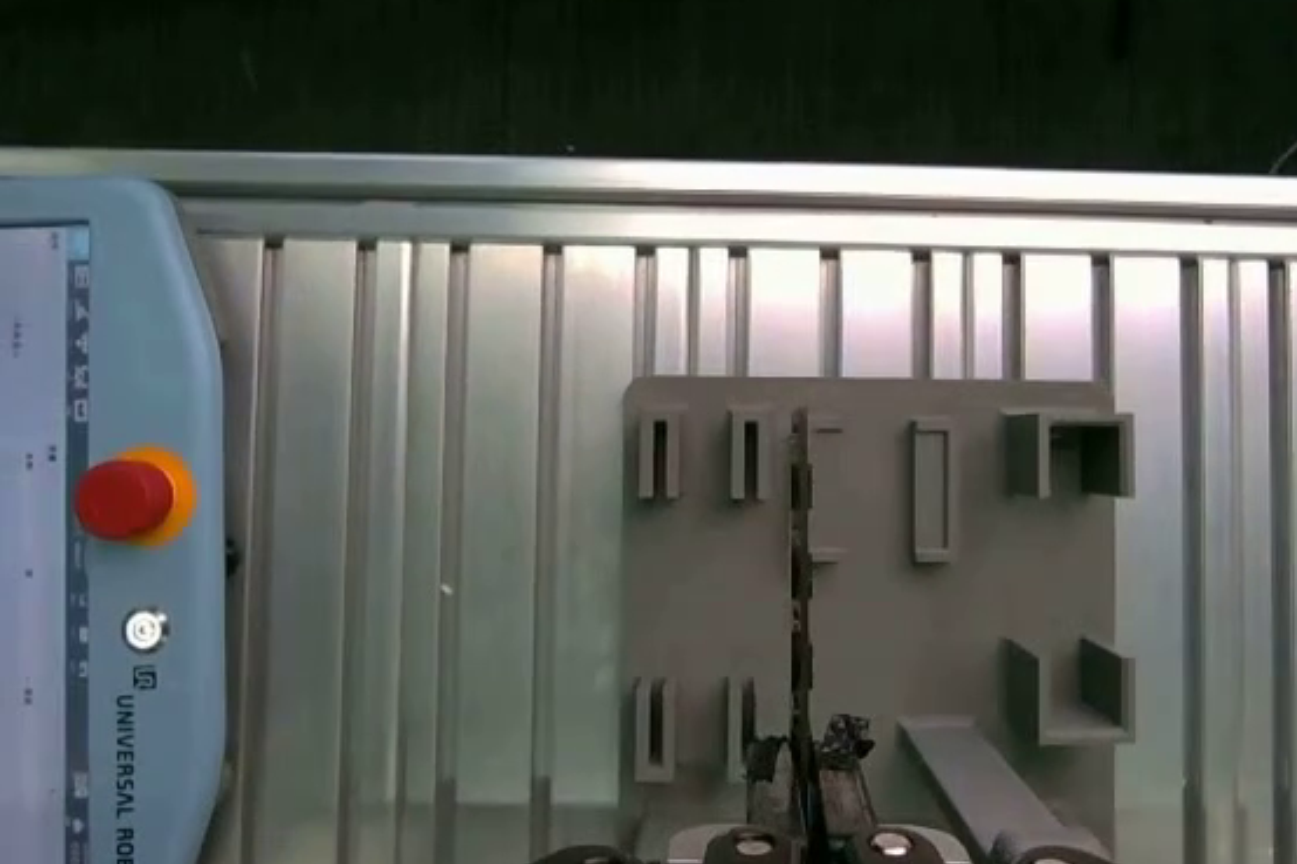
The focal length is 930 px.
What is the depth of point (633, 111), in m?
1.202
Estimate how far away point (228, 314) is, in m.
0.388
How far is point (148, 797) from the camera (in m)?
0.340
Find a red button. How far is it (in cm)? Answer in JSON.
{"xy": [122, 499], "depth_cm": 32.4}
